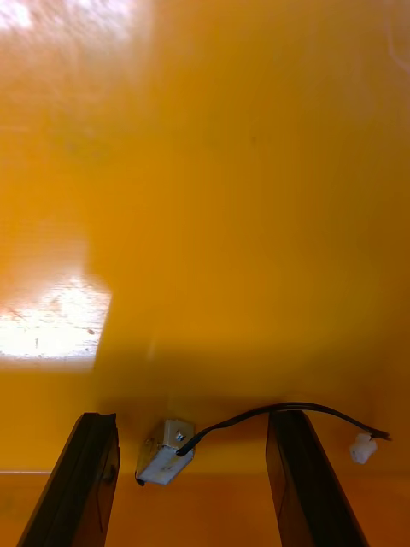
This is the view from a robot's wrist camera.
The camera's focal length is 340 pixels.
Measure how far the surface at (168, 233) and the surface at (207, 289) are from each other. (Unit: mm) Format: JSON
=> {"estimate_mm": 17}
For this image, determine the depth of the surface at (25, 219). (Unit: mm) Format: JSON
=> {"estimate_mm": 71}
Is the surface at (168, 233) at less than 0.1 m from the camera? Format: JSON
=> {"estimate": true}
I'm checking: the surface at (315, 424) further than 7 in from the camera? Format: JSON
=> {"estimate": false}
